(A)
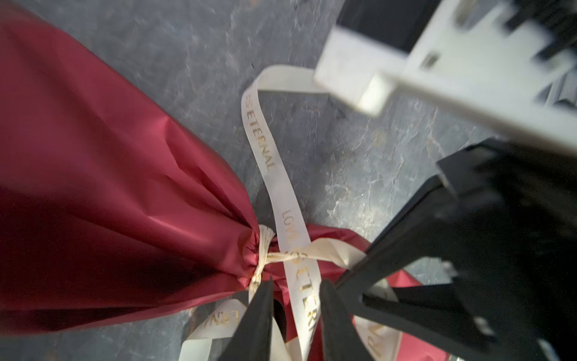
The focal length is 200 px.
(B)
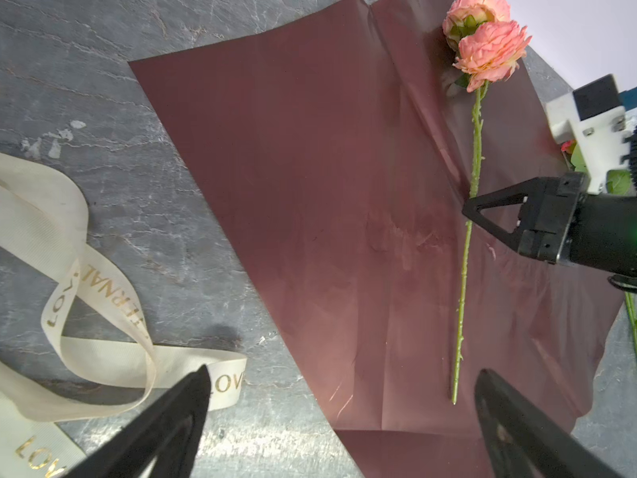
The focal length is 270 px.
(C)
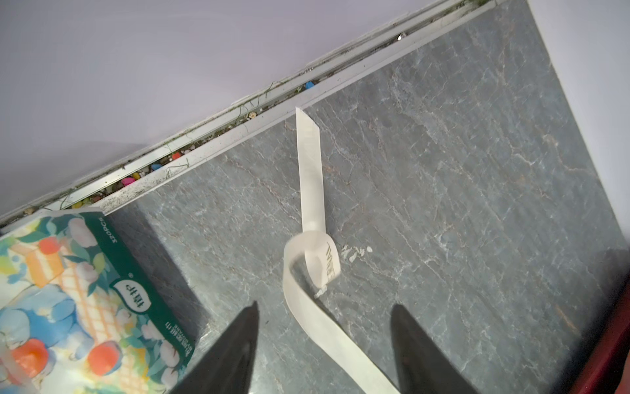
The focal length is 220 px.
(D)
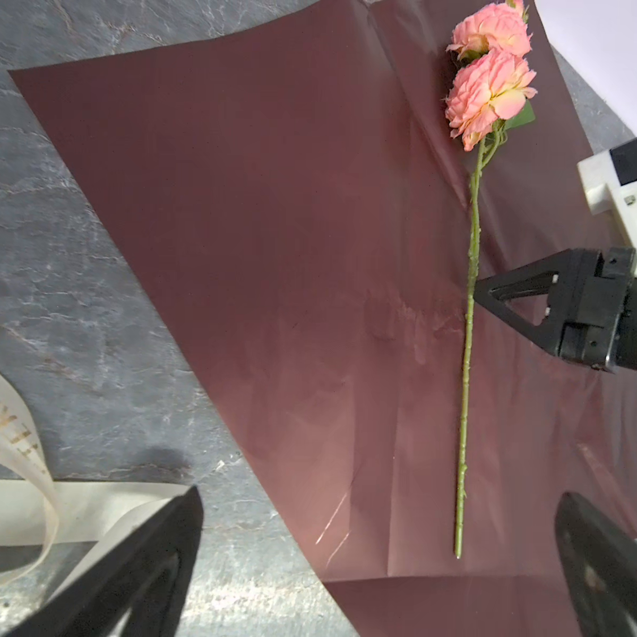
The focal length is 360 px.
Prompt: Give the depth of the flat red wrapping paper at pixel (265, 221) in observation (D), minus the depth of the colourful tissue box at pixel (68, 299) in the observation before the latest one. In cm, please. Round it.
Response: 10 centimeters

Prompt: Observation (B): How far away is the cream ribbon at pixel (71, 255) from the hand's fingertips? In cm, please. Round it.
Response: 18 centimeters

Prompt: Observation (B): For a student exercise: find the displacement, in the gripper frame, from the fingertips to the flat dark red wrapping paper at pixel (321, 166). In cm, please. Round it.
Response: 1 centimeter left / 3 centimeters up / 20 centimeters forward

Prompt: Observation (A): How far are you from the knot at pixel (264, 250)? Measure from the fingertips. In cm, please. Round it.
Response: 7 centimeters

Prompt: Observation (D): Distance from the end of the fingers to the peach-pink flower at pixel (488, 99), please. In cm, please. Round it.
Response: 32 centimeters

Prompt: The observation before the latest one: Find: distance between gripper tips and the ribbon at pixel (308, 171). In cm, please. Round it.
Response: 16 centimeters

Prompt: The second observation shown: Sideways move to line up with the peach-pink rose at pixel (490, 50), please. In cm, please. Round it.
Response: 17 centimeters right

